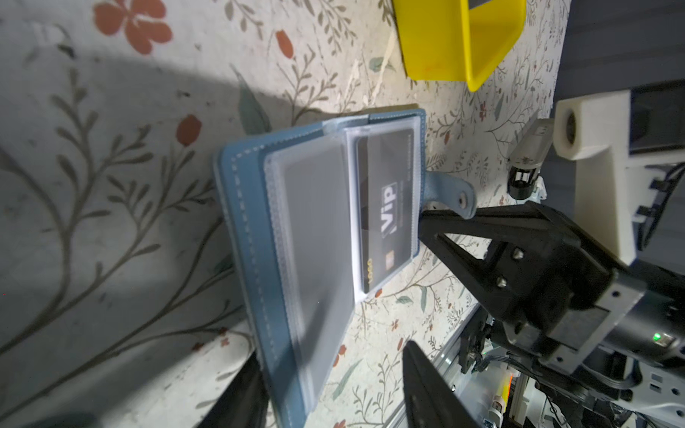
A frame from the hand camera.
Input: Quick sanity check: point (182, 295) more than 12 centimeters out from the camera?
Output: no
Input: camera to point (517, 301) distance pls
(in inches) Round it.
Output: about 6 inches
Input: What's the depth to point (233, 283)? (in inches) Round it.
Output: about 4 inches
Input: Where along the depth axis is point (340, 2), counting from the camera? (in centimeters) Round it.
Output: about 11 centimeters
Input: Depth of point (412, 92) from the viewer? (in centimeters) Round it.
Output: about 17 centimeters
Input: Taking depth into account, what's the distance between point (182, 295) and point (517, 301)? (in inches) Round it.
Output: about 7 inches
